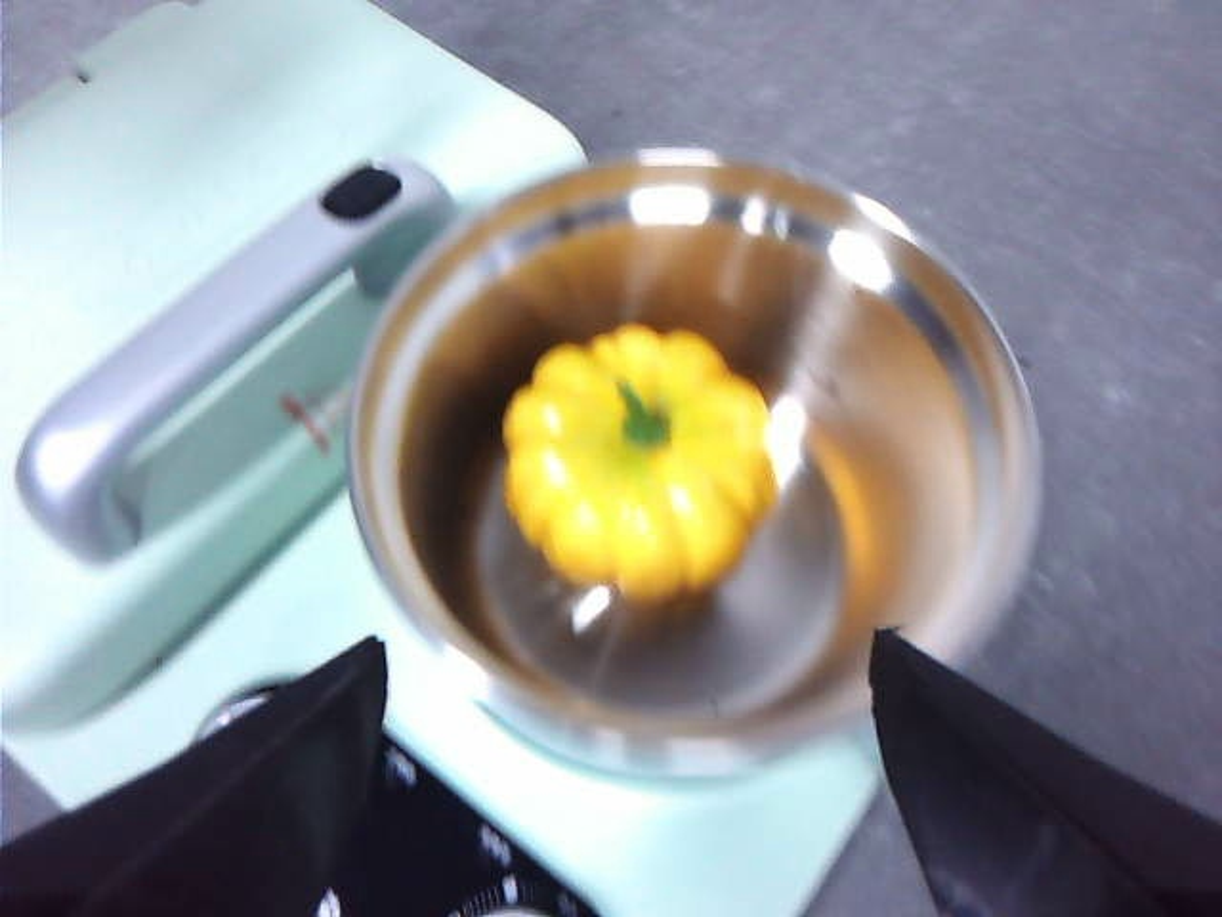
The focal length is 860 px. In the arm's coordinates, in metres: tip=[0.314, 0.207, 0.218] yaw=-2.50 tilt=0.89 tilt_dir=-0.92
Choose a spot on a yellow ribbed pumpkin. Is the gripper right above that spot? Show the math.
Yellow ribbed pumpkin: at (640, 459)
Going straight down, the gripper lands at: (630, 741)
Error right in the picture ≈ 0.001 m
Error up in the picture ≈ 0.079 m
Picture right, in the arm's axes = (cos(yaw), sin(yaw)) = (cos(-2.50), sin(-2.50)) = (-0.801, -0.598)
Picture up, in the arm's axes = (-sin(yaw), cos(yaw)) = (0.598, -0.801)
Move = error right × picture right + error up × picture up = 0.001 × (-0.801, -0.598) + 0.079 × (0.598, -0.801) = (0.046, -0.064) m
New position = tip + move = (0.314, 0.207) + (0.046, -0.064) = (0.360, 0.143) m
Length of the move = √(0.046² + (-0.064)²) = 0.079 m
Lined up (within 0.02 m)? 0.079 ≥ 0.02, so no
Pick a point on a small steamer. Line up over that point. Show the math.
Small steamer: at (898, 478)
Going straight down, the gripper lands at: (630, 741)
Error right in the picture ≈ 0.074 m
Error up in the picture ≈ 0.079 m
Picture right, in the arm's axes = (cos(yaw), sin(yaw)) = (cos(-2.50), sin(-2.50)) = (-0.801, -0.598)
Picture up, in the arm's axes = (-sin(yaw), cos(yaw)) = (0.598, -0.801)
Move = error right × picture right + error up × picture up = 0.074 × (-0.801, -0.598) + 0.079 × (0.598, -0.801) = (-0.012, -0.108) m
New position = tip + move = (0.314, 0.207) + (-0.012, -0.108) = (0.302, 0.099) m
Length of the move = √((-0.012)² + (-0.108)²) = 0.109 m
Lined up before moving (within 0.02 m)? 0.109 ≥ 0.02, so no
